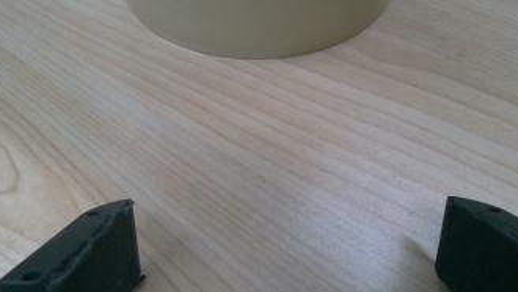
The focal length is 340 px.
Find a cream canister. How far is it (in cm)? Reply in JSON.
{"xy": [256, 24], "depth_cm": 12.6}
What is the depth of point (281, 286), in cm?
9.7
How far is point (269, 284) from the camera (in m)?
0.098
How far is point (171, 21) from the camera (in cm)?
13.5
